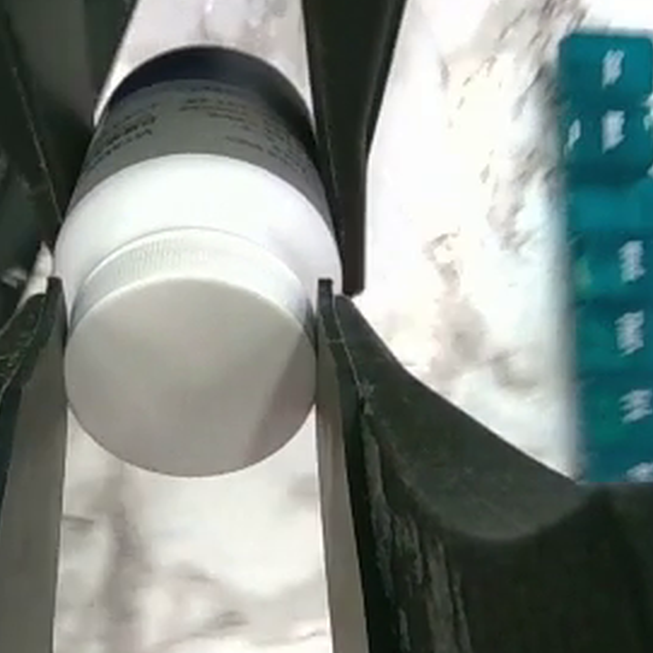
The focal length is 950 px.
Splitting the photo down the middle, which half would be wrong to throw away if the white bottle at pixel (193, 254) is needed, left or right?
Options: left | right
left
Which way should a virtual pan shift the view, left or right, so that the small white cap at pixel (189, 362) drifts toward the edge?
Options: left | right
right
